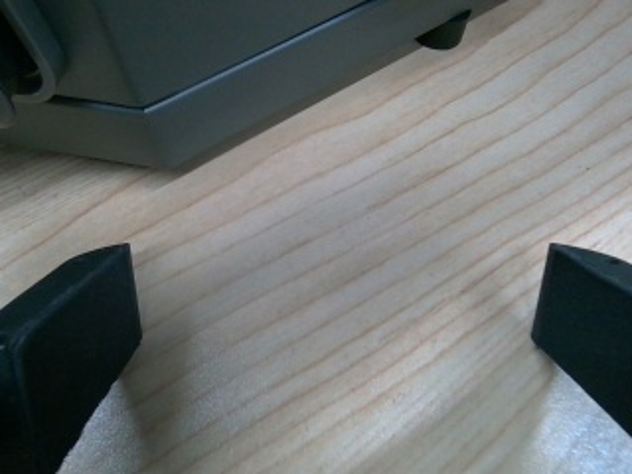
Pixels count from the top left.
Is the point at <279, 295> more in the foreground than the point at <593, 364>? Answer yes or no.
no
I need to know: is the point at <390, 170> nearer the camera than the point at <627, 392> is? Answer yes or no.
no
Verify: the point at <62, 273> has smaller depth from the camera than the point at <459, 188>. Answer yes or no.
yes
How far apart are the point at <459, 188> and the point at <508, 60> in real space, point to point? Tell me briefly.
approx 6.9 cm
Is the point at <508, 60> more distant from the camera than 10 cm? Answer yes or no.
yes
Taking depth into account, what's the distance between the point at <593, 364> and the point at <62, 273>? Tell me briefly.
It comes to 9.9 cm.
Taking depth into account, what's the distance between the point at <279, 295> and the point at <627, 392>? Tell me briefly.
That's roughly 8.1 cm.
